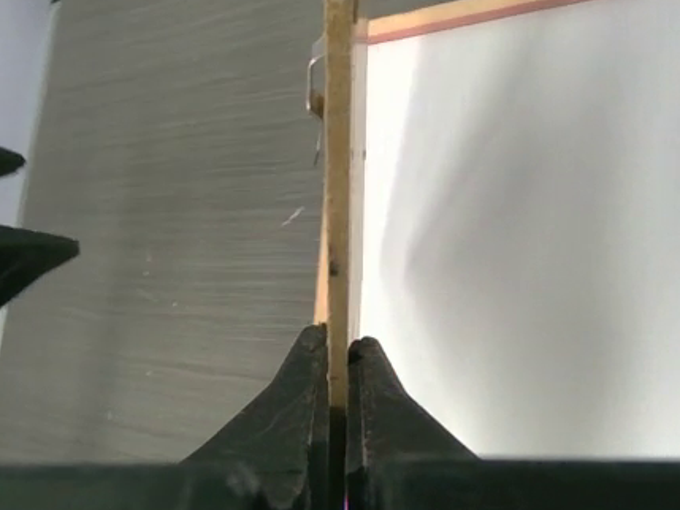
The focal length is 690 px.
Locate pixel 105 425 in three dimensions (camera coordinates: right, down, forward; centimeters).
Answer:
(-23.9, 17.4, 70.1)

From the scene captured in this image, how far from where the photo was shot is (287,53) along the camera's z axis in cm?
64.6

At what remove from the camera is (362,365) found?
0.12 m

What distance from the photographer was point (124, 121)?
768 millimetres

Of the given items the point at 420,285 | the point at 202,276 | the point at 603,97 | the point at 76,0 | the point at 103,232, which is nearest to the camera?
the point at 603,97

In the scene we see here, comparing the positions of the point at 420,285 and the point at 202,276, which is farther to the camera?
the point at 202,276

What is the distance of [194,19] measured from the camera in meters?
0.73

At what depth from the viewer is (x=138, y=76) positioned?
0.77 metres

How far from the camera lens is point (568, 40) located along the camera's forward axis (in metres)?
0.49

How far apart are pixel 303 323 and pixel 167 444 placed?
0.626ft

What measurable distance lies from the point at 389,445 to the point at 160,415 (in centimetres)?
61.8

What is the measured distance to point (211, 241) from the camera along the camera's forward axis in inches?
26.08

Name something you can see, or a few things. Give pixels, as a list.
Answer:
- board [338,65]

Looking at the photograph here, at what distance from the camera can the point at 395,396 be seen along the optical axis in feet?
0.33

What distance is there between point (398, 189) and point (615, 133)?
0.557 feet

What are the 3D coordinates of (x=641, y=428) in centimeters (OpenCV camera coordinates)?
(19.0, 10.9, 42.4)

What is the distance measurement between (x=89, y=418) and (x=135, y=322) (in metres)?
0.12

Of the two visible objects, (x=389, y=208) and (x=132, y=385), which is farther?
(x=132, y=385)
